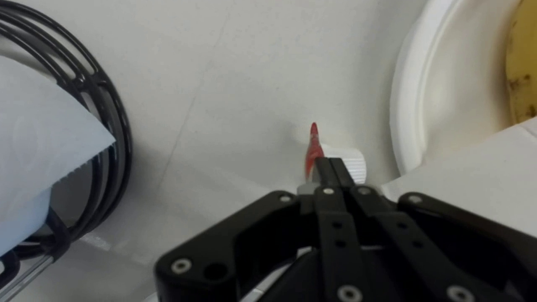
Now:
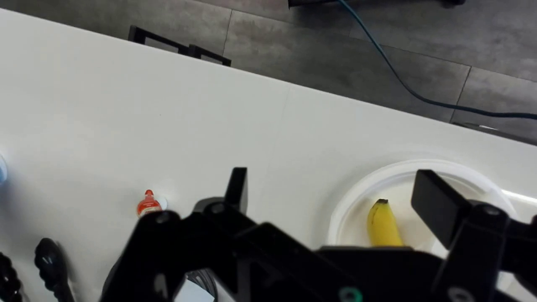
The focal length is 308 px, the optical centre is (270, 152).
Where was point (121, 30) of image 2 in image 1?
out of view
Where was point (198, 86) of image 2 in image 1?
out of view
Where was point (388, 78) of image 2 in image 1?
out of view
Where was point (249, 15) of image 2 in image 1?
out of view
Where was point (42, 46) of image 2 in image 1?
out of view
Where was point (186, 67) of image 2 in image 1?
out of view
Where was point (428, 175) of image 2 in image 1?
on the gripper
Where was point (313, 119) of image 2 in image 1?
out of view
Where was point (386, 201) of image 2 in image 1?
out of view
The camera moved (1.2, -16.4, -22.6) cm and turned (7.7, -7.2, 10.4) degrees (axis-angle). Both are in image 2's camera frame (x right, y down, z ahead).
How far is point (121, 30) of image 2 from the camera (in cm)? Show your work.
Same point in image 1: out of view, so can't triangulate
Estimated depth ~ 130.3 cm
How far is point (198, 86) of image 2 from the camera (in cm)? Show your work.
Same point in image 1: out of view, so can't triangulate
Estimated depth ~ 39.6 cm
